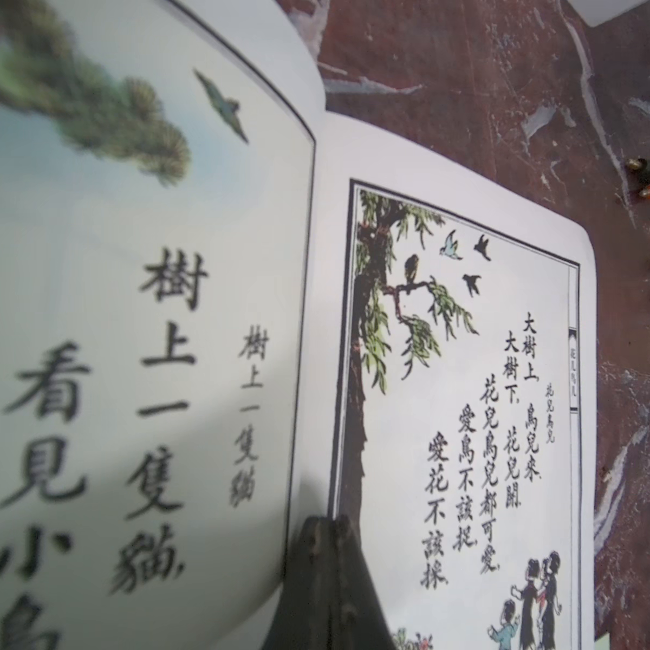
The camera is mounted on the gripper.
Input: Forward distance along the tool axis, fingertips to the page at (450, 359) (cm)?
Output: Around 4.4 centimeters
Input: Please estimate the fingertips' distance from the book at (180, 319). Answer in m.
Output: Around 0.065 meters
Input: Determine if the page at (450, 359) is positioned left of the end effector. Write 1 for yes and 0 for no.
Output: 0
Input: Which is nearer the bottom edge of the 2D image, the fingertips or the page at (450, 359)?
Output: The fingertips
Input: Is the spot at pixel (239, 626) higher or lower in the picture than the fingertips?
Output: Lower
